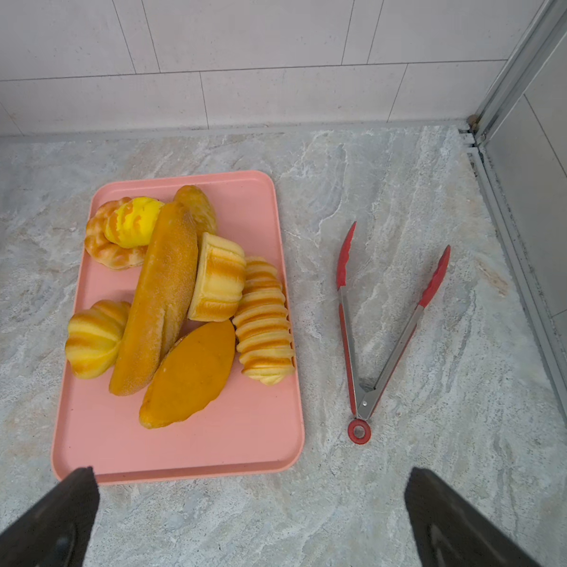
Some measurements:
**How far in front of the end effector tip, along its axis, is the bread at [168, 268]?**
23.3 centimeters.

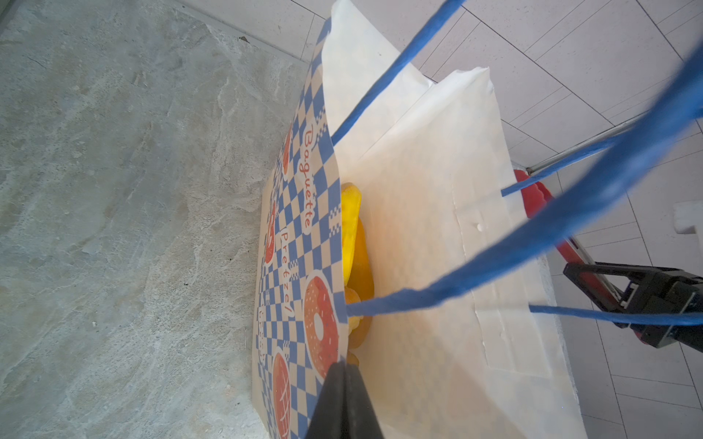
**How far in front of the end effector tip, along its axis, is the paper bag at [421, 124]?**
18.3 centimeters.

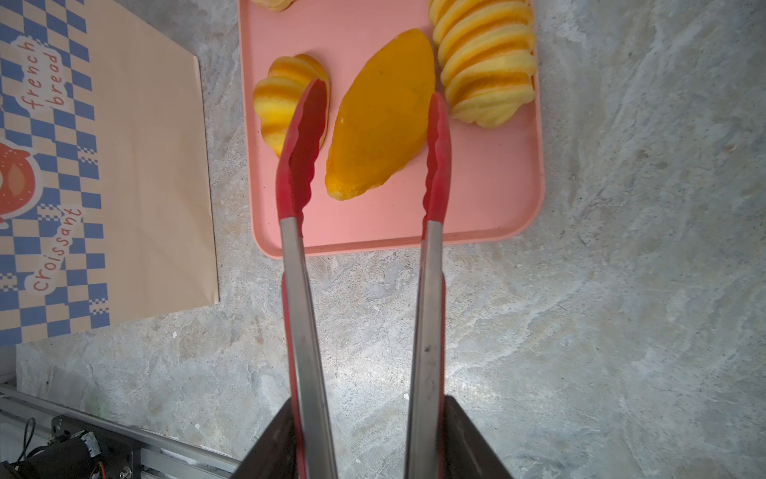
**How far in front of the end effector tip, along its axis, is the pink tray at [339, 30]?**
25.9 centimeters.

